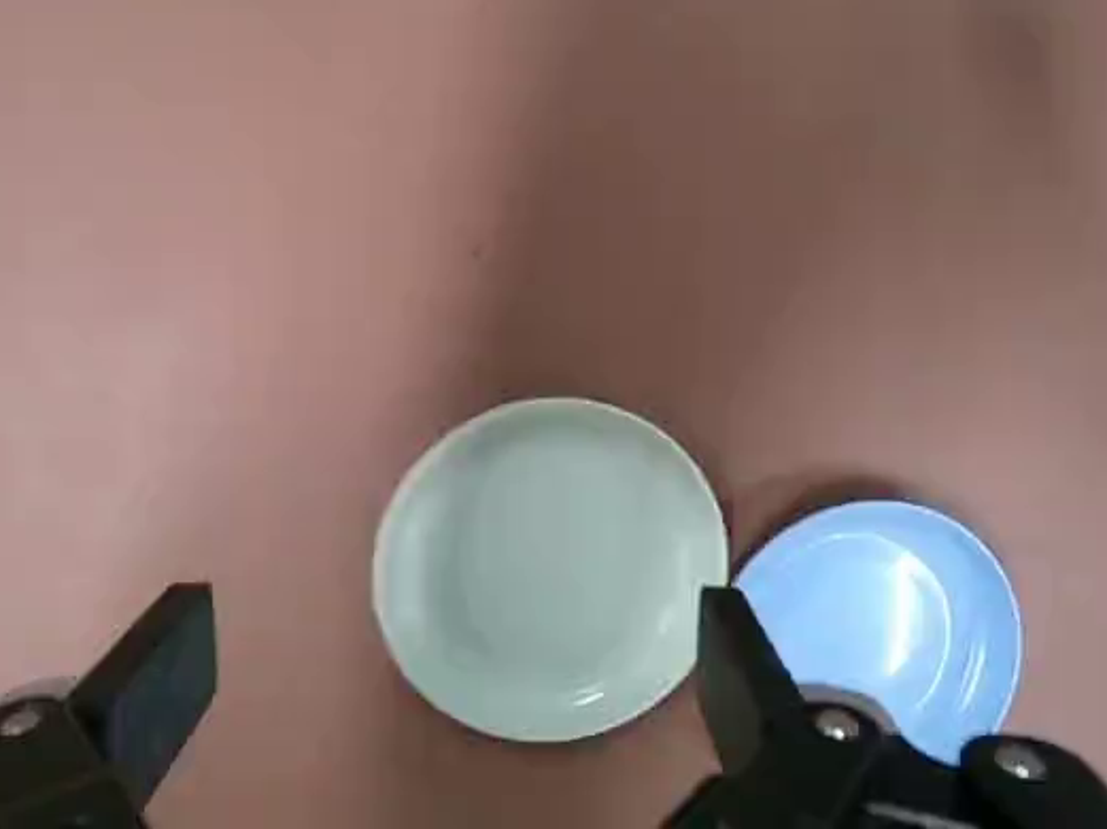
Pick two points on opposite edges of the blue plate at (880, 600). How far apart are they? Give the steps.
True span ≈ 18.2 cm
Edge pixels: (763, 546), (1019, 676)
Apparent span = √((1019 − 763)² + (676 − 546)²) = 287 px
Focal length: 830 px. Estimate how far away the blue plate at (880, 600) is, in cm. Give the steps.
Depth = focal length × true span / apparent span = 830 × 18.2 / 287 = 52.6 cm
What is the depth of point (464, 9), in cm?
45.9
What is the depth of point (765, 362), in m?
0.498
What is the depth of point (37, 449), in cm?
45.8
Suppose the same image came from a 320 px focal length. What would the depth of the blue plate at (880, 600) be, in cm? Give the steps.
Depth = focal length × true span / apparent span = 320 × 18.2 / 287 = 20.3 cm
